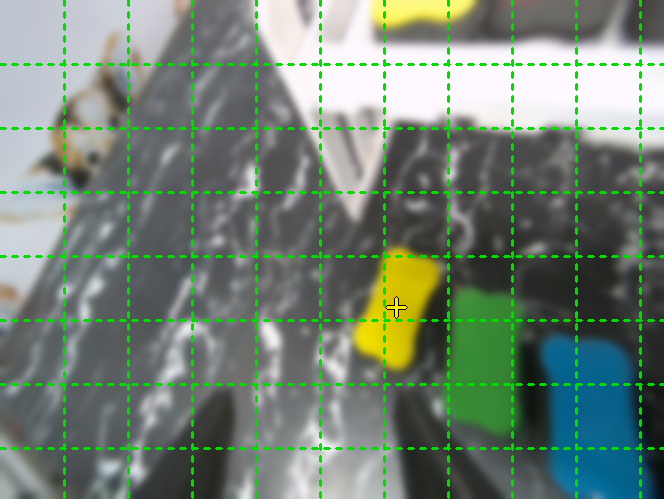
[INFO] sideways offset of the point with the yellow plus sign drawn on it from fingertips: Right by 5 centimetres.
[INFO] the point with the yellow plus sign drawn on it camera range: 20 centimetres.
